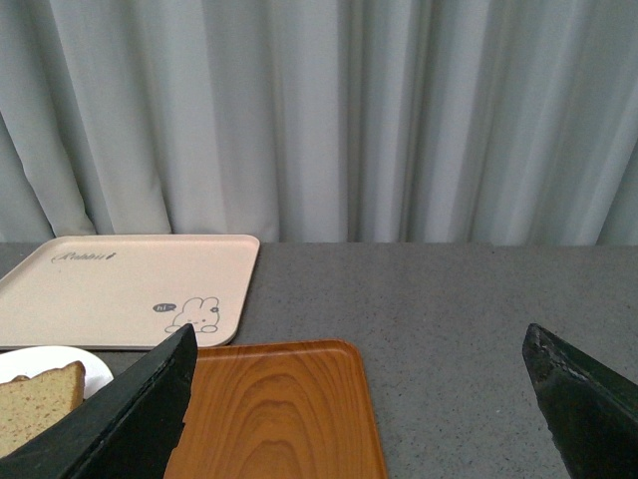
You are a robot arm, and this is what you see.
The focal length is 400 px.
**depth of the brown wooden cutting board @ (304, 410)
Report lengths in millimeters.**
400

